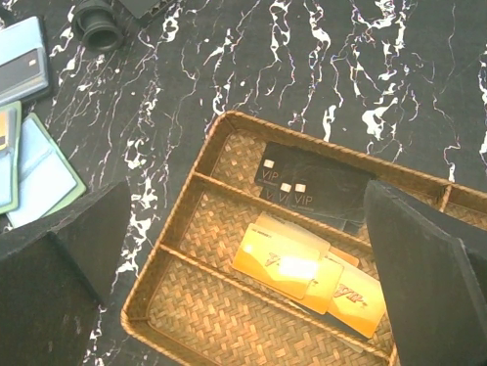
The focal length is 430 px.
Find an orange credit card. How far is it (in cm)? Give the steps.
Location: (281, 262)
Edge pixels: (240, 242), (314, 278)
Apparent size = sqrt((314 - 240)**2 + (278 - 242)**2) = 82 px
Real size ~ 8.8 cm
Distance = focal length * real size / apparent size = 430 * 8.8 / 82 = 46.1 cm
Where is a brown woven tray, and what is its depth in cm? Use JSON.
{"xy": [200, 311], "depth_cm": 46.3}
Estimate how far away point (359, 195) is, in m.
0.469
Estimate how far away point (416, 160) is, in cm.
47.8
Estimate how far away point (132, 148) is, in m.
0.557
